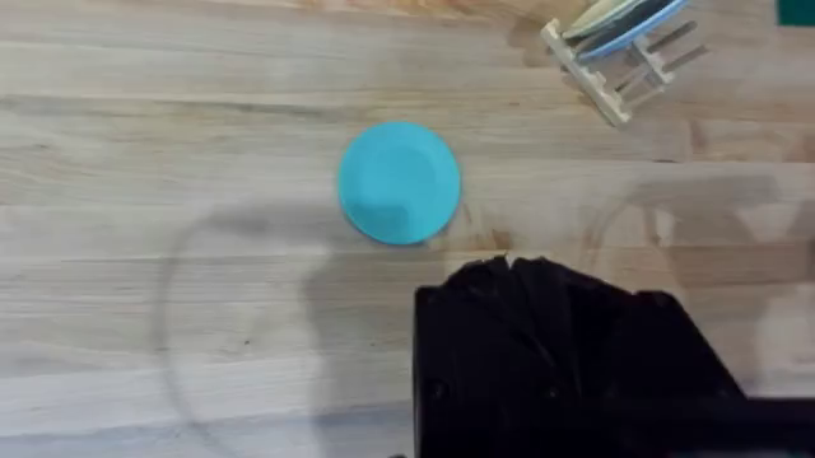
**distance from camera to the round teal plate near (397,182)?**
The depth is 0.43 m.

**the round teal plate near (397,182) how wide**
That'd be about 0.12 m.

